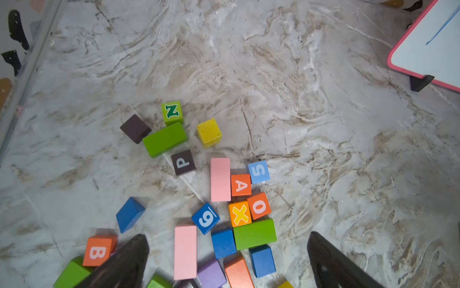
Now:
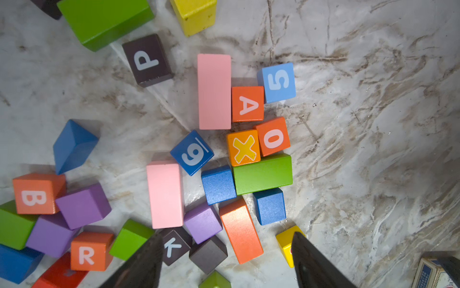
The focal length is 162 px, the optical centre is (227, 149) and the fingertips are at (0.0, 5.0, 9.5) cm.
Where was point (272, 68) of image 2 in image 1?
[254, 163]
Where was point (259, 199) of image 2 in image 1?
[253, 255]
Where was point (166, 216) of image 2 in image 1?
[185, 269]
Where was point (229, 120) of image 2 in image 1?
[230, 195]
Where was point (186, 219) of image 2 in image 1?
[199, 272]
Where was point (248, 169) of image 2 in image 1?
[243, 229]
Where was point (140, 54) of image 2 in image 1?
[180, 160]
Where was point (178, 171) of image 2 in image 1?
[195, 231]
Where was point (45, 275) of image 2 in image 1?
out of view
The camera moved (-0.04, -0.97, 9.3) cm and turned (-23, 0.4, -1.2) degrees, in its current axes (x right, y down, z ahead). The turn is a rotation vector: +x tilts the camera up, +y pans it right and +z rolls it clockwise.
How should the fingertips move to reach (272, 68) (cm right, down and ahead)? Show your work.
In image 1: (254, 163)
Lens distortion: small, but non-square pixels can throw off triangulation
Depth by eye ≈ 14.5 cm
Right of the camera ≈ 4.1 cm
Down from the camera ≈ -6.9 cm
From the fingertips = (right, down, depth) − fingertips = (4.1, -6.9, 14.5) − (0.0, 5.0, 9.5) = (4.1, -11.9, 5.0) cm
Between the fingers? no
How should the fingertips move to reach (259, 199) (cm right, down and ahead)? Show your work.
In image 1: (253, 255)
Lens distortion: small, but non-square pixels can throw off triangulation
Depth by eye ≈ 16.5 cm
Right of the camera ≈ 3.3 cm
Down from the camera ≈ 4.7 cm
From the fingertips = (right, down, depth) − fingertips = (3.3, 4.7, 16.5) − (0.0, 5.0, 9.5) = (3.3, -0.3, 7.0) cm
Between the fingers? no
